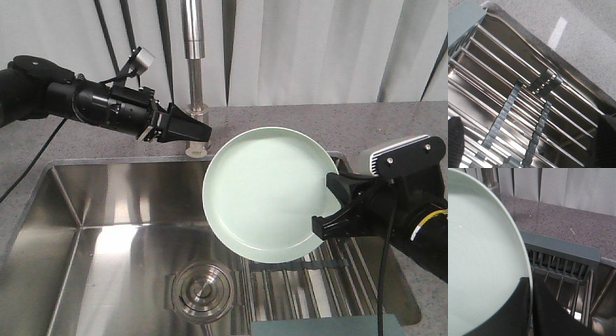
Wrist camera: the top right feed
How far forward until the jaws are level with the drying rack at pixel <528, 84>, in mm? Roughly is fine.
Answer: 303
